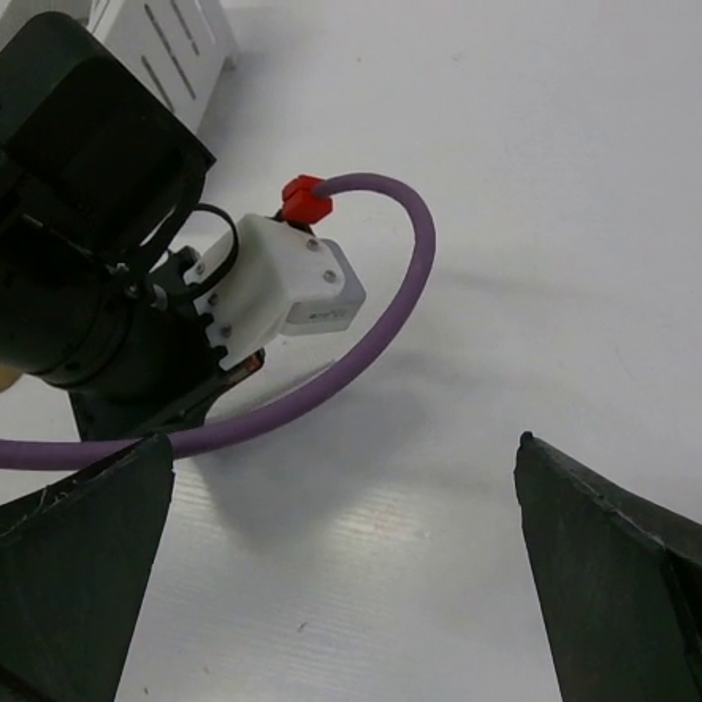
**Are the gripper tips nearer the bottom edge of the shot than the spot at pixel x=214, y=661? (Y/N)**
N

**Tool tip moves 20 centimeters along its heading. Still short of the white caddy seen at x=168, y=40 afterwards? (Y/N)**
Y

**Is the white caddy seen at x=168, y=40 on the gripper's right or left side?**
left

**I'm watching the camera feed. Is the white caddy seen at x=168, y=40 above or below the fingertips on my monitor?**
above

